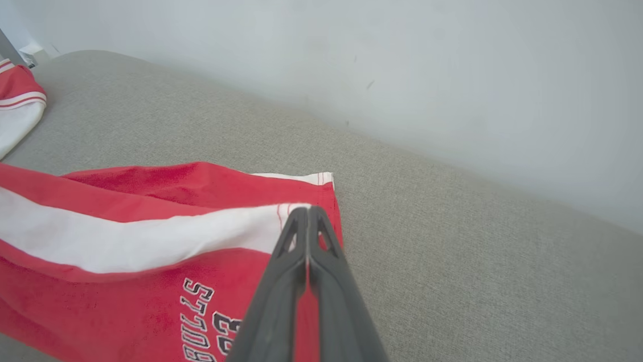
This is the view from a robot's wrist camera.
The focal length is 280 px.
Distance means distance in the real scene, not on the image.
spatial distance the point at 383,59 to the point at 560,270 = 0.36 m
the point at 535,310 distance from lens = 0.24 m
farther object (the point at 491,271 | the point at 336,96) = The point at 336,96
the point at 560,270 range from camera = 0.27 m
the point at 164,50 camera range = 0.67 m
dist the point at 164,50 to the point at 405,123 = 0.57 m
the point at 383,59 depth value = 0.46 m
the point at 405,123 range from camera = 0.51 m
